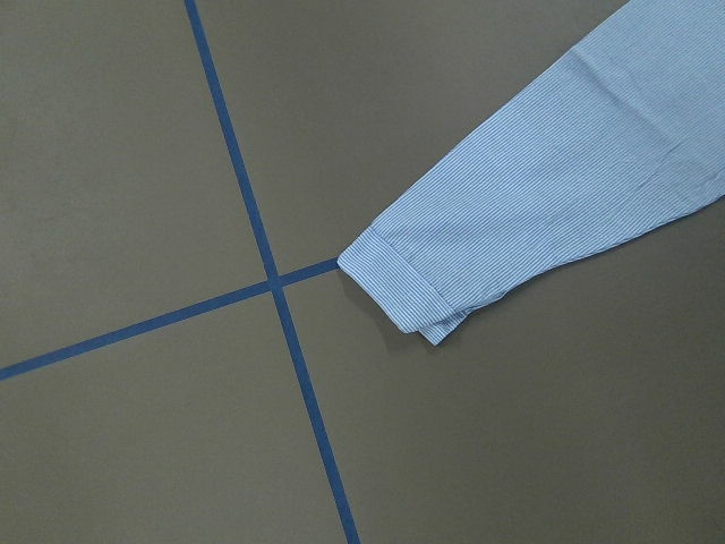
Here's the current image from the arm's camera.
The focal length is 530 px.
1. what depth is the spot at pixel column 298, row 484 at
approximately 437 millimetres
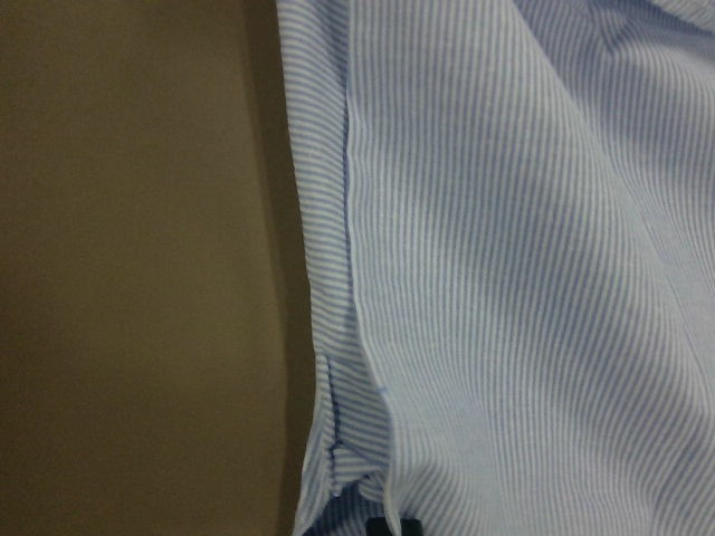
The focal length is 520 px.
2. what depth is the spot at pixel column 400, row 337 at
approximately 173 millimetres
